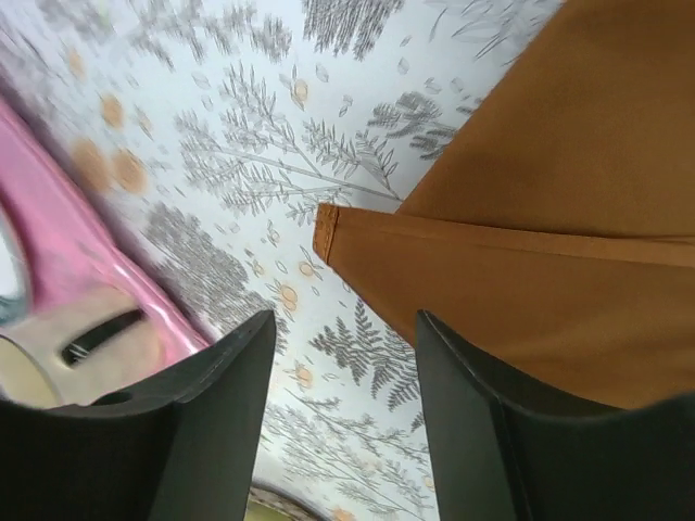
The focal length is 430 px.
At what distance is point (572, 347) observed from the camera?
187mm

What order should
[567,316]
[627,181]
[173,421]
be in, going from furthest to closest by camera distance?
1. [567,316]
2. [627,181]
3. [173,421]

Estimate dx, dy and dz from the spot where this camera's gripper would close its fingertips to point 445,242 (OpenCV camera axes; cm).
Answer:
(4.4, -2.9, 3.6)

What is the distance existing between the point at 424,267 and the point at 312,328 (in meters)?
0.102

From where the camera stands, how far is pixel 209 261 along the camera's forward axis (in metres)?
0.285

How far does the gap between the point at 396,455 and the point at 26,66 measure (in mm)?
366

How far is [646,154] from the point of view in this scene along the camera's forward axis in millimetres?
152

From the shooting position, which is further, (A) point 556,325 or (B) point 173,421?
(A) point 556,325

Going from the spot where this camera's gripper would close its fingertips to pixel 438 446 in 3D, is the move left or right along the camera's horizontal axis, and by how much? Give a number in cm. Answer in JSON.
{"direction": "right", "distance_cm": 2.5}

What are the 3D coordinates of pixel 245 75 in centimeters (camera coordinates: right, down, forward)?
(-5.2, -9.7, 21.7)

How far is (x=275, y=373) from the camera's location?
0.982ft

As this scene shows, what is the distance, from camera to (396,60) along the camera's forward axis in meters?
0.181

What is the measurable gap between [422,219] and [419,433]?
144mm

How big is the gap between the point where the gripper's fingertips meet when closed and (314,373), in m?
0.143

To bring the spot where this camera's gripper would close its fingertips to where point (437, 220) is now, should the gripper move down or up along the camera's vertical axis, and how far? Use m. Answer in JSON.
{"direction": "up", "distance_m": 0.038}

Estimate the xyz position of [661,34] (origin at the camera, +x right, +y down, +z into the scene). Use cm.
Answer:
(10.2, -7.5, 13.7)

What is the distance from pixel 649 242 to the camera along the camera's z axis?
0.530 feet

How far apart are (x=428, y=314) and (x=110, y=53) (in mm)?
250

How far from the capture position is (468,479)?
84 mm

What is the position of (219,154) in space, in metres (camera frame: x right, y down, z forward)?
(-0.074, -0.064, 0.245)

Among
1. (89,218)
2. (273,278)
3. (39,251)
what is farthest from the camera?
(39,251)

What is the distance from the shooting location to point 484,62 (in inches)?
6.54

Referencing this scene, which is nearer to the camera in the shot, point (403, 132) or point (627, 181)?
point (627, 181)

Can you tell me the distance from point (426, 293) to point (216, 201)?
144mm

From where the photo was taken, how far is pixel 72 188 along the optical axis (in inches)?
11.71

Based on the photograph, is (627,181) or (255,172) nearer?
(627,181)

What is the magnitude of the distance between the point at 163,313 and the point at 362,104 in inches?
7.97
